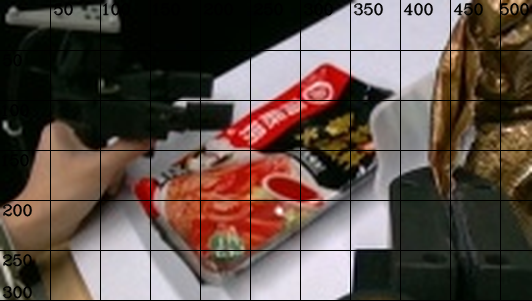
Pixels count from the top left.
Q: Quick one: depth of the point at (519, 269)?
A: Roughly 7.1 cm from the viewpoint.
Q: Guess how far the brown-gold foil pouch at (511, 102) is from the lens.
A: Roughly 11.1 cm from the viewpoint.
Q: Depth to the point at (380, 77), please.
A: I'd estimate 54.6 cm.
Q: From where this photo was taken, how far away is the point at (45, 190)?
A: Depth: 50.6 cm.
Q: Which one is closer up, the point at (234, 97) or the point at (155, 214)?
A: The point at (155, 214), by the look of it.
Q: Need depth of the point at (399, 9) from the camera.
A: 63.8 cm.
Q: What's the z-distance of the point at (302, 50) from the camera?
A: Its depth is about 64.7 cm.
